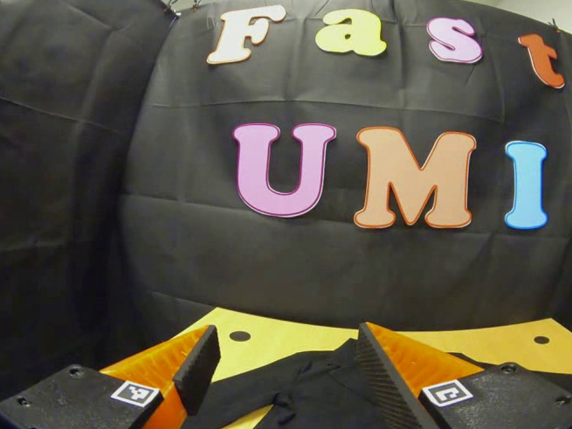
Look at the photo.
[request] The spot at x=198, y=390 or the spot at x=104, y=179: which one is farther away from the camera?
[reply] spot at x=104, y=179
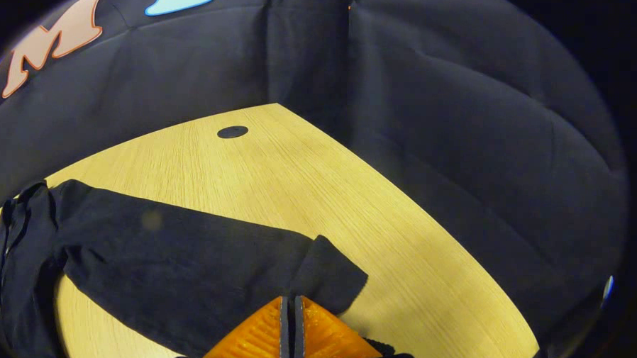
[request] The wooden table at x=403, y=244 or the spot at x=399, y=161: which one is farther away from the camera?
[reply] spot at x=399, y=161
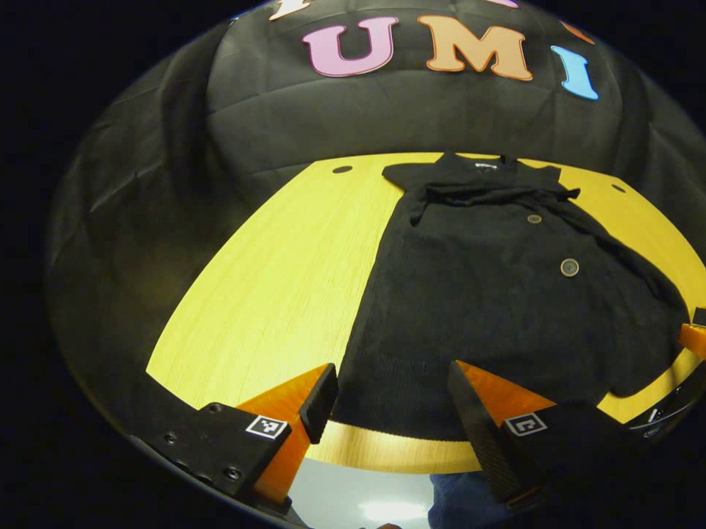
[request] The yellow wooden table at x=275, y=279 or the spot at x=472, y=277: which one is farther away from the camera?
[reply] yellow wooden table at x=275, y=279
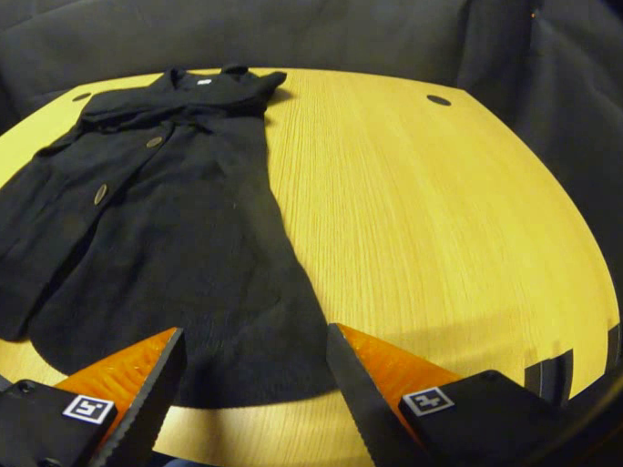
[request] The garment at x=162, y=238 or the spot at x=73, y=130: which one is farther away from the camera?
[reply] spot at x=73, y=130
